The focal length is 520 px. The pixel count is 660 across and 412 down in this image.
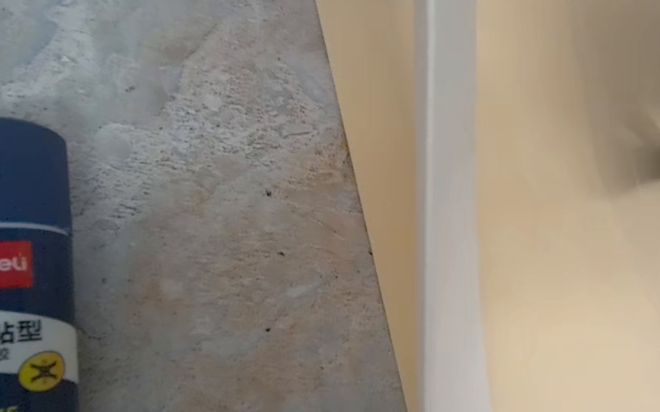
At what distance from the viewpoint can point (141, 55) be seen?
0.571 ft

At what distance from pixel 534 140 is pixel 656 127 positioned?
57 millimetres

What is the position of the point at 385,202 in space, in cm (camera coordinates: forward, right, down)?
(17.0, 1.9, 0.0)

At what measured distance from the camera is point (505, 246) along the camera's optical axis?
0.17 metres

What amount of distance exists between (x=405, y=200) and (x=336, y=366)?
0.05 meters

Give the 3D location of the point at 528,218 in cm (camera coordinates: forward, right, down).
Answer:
(17.5, 7.1, 0.5)

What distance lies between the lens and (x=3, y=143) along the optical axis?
0.456 feet

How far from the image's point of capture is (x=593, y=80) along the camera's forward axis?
194 mm

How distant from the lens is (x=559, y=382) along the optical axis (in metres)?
0.16

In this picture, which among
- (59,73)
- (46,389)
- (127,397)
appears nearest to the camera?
(46,389)

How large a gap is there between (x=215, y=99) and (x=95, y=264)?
0.188ft

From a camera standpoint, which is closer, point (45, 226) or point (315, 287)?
point (45, 226)

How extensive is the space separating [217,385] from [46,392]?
4.0 centimetres

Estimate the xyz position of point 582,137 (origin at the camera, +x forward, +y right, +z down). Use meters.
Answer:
(0.186, 0.096, -0.024)

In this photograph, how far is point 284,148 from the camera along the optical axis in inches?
6.76

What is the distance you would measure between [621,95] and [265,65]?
13.7 cm

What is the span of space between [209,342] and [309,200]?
4.9 cm

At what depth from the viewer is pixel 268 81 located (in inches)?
6.97

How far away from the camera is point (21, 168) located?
139 millimetres

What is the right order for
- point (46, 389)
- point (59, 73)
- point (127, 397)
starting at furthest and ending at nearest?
point (59, 73), point (127, 397), point (46, 389)

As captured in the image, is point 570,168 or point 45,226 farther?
point 570,168

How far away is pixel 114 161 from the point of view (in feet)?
0.54
